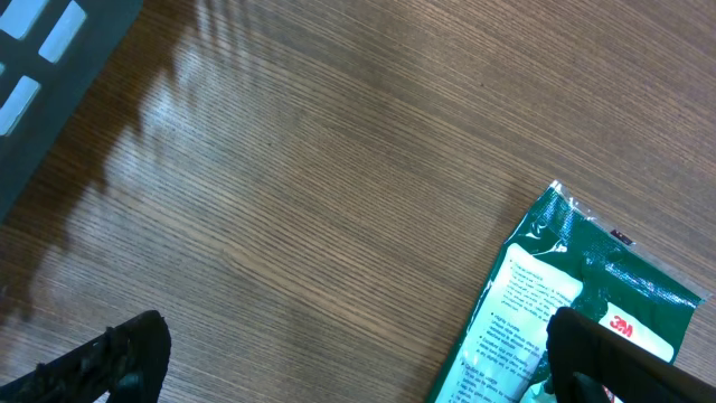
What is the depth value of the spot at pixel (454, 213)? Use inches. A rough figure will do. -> The camera is 9 inches from the spot at pixel (454, 213).
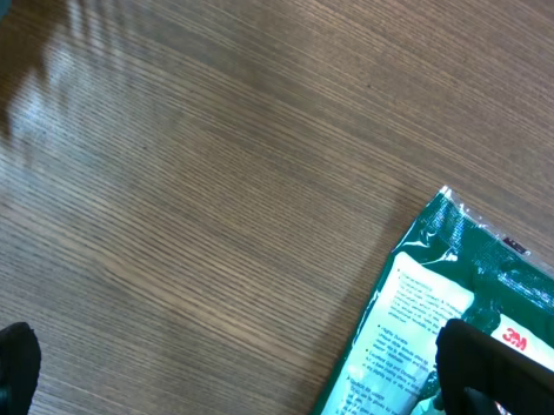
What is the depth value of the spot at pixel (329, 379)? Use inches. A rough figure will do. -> The camera is 9 inches from the spot at pixel (329, 379).
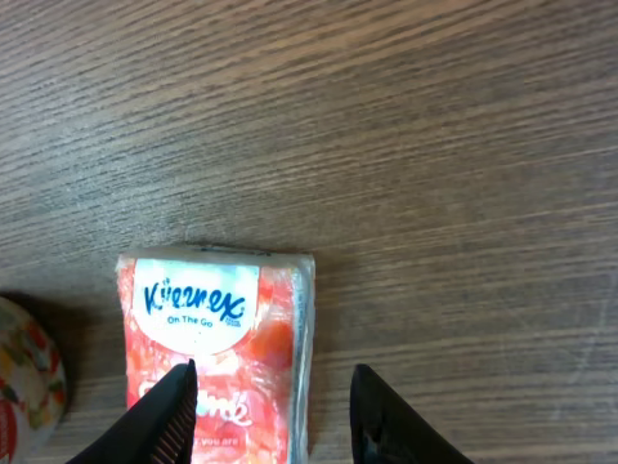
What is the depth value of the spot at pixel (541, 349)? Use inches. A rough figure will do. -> The camera is 5 inches from the spot at pixel (541, 349).
